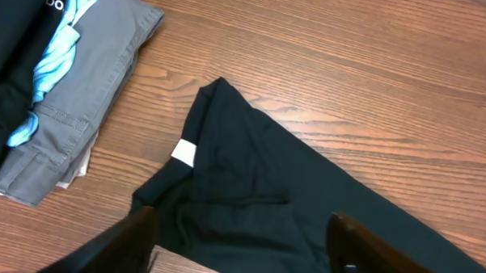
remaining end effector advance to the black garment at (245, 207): 0.197 metres
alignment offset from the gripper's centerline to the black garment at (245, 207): 0.003 metres to the right / 0.176 metres down
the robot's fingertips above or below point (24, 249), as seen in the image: above
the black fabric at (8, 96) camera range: 0.241 metres
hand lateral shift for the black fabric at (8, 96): 0.217 metres to the left
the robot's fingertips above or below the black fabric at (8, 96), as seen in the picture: below
